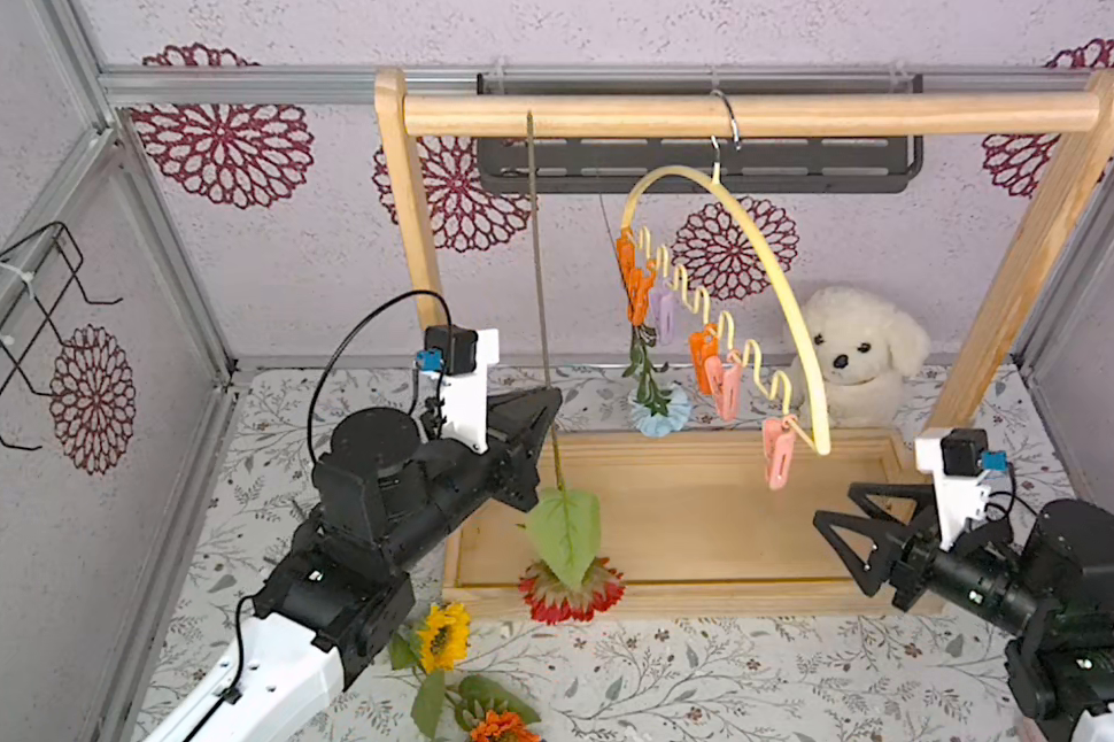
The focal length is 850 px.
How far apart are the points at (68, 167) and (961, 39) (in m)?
0.973
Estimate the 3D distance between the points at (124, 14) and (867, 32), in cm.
78.9
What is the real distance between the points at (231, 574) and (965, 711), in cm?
84.4
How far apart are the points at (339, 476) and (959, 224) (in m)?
0.922
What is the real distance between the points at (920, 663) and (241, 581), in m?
0.787
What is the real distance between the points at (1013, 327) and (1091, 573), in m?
0.271
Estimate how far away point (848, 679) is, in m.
0.936
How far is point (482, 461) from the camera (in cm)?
63.6
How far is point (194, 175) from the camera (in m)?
1.050
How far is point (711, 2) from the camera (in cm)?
89.9
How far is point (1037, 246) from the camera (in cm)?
69.7
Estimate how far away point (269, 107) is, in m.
0.985
